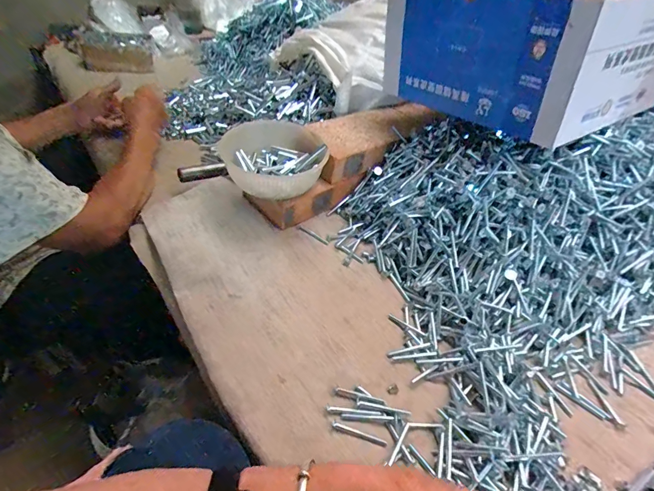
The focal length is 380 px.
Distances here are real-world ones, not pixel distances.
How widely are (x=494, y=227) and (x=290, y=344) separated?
310 millimetres

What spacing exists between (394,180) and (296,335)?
0.995 ft

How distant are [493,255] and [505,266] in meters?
0.023

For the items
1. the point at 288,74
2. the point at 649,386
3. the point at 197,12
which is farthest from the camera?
the point at 197,12

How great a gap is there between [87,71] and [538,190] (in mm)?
1174

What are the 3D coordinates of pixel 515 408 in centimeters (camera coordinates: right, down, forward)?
(18.7, 16.1, 37.9)

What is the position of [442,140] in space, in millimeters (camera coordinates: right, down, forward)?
(187, -170, 619)

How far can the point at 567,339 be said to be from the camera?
0.476 metres

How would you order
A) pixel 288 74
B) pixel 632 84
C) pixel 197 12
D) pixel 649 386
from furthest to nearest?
pixel 197 12
pixel 288 74
pixel 632 84
pixel 649 386

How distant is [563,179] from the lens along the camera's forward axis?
52.9cm

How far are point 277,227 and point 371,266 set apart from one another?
156 mm

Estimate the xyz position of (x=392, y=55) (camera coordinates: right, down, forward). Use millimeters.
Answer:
(108, -311, 629)

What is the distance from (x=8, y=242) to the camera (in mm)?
530

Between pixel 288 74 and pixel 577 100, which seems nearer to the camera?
pixel 577 100

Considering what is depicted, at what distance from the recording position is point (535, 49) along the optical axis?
1.467 feet

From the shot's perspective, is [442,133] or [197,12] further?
[197,12]

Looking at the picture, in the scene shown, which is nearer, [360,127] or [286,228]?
[286,228]

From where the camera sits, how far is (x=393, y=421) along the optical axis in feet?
1.254

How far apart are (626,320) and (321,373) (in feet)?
1.330

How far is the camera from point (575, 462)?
1.189ft

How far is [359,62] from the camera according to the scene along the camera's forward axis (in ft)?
2.438

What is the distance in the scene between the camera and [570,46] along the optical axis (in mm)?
418

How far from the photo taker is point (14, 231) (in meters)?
0.527
